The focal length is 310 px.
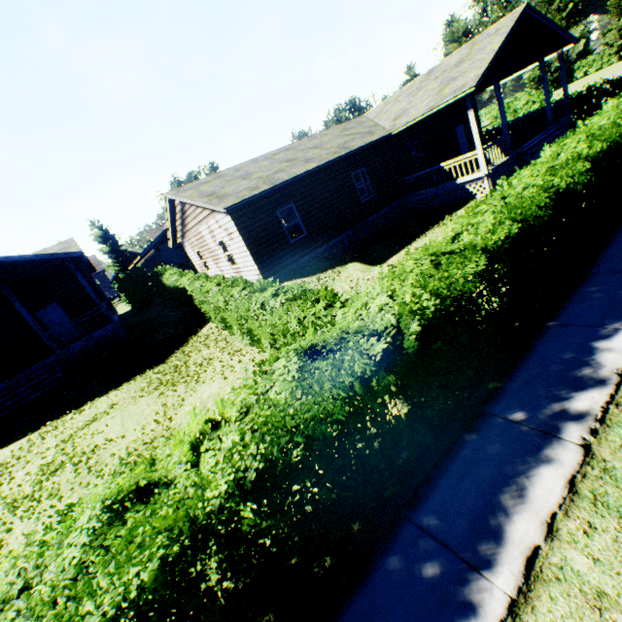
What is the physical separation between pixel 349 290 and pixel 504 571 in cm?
890

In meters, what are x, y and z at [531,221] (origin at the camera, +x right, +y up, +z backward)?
(3.69, 1.51, -5.22)

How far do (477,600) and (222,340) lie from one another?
9.81 meters

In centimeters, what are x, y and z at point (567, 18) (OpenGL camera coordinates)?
(5460, 6227, -6631)

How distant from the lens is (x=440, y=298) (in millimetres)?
4156

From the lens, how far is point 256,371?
3.89m

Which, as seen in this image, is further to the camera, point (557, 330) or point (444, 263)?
point (557, 330)

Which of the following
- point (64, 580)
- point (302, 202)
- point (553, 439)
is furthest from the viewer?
point (302, 202)

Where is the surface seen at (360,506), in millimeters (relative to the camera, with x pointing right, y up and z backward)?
(626, -2497, -3965)

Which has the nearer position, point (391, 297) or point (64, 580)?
point (64, 580)

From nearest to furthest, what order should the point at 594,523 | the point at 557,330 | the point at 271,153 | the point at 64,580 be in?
1. the point at 64,580
2. the point at 594,523
3. the point at 557,330
4. the point at 271,153

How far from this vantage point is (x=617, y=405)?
3.57m

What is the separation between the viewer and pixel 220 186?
48.1 feet

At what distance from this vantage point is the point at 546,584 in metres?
2.57

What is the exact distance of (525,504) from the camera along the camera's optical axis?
3125mm

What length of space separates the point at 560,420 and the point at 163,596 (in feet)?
14.5

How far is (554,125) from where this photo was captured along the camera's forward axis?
17172mm

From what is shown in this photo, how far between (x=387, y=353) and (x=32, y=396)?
15361mm

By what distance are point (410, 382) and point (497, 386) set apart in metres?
1.46

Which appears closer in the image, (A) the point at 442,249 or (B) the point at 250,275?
(A) the point at 442,249

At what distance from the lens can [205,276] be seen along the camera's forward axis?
13727mm

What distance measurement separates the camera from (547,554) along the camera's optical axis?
273 centimetres

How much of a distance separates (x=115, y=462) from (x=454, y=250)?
803 centimetres
